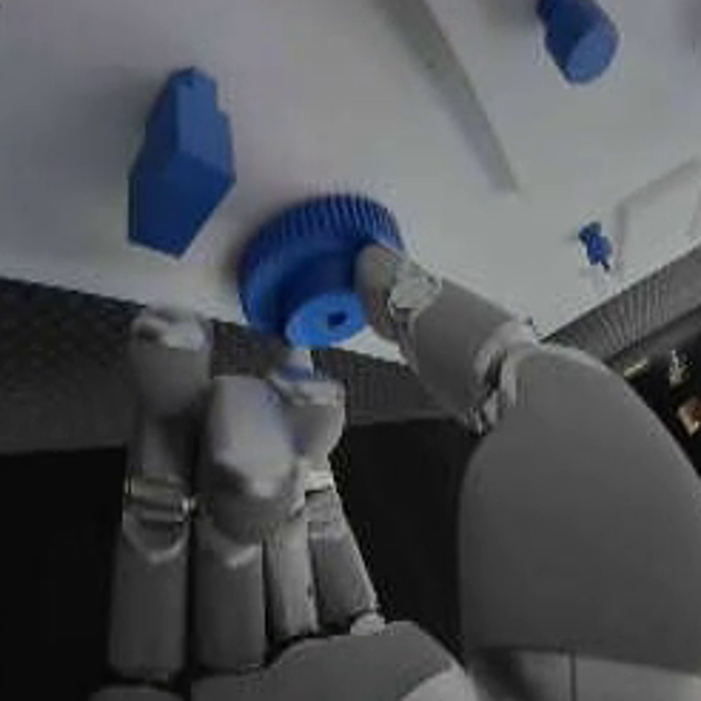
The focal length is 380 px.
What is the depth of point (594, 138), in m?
0.108
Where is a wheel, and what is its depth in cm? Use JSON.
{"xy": [314, 269], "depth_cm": 11.5}
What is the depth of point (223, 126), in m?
0.062
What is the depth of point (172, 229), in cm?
6.5
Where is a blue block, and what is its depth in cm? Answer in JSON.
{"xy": [183, 158], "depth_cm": 5.3}
